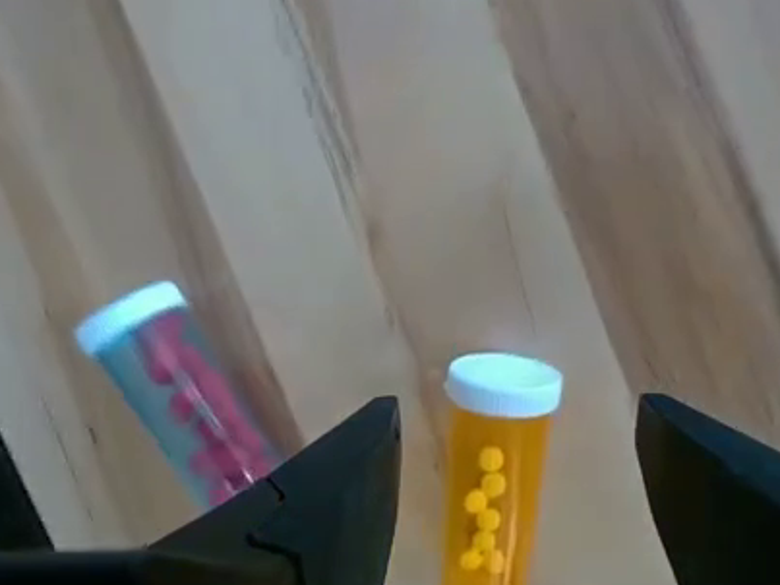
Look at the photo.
the orange pill bottle at pixel (494,485) lateral position vs fingertips (cm) ... 0.5 to the left
the orange pill bottle at pixel (494,485) approach depth from the gripper tips (cm) ... 2.7
